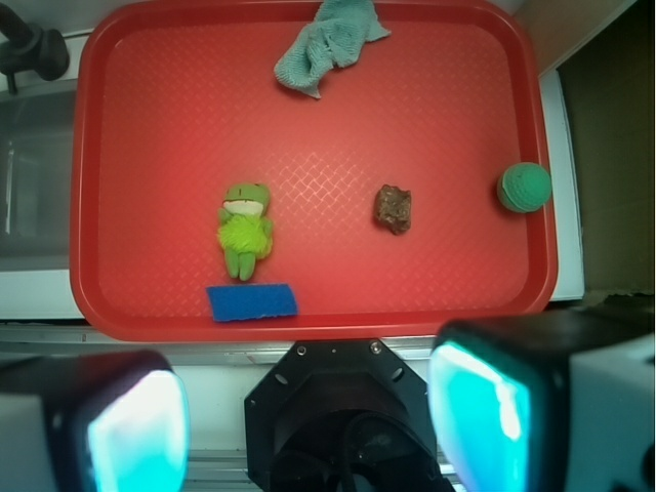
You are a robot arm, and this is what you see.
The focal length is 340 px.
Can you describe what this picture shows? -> A robot gripper is above a red tray holding a cloth, a green toy, a brown lump, a green ball and a flat blue piece, with part of a sink on the left.
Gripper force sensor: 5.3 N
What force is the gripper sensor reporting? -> The gripper force sensor reports 5.3 N.
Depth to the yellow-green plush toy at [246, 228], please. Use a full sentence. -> Relative to the camera, the yellow-green plush toy at [246, 228] sits at a depth of 268 mm.
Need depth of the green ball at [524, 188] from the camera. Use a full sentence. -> The range from the camera to the green ball at [524, 188] is 262 mm.
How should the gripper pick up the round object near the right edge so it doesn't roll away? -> Grip it gently from both sides.
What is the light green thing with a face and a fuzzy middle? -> It is a small toy that looks like a frog.
